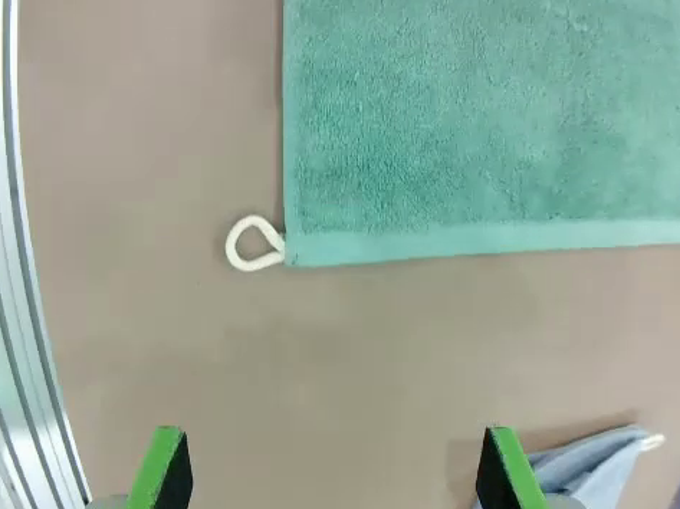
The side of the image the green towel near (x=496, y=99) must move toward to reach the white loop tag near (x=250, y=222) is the left.
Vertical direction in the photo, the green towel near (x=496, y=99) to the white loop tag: down.
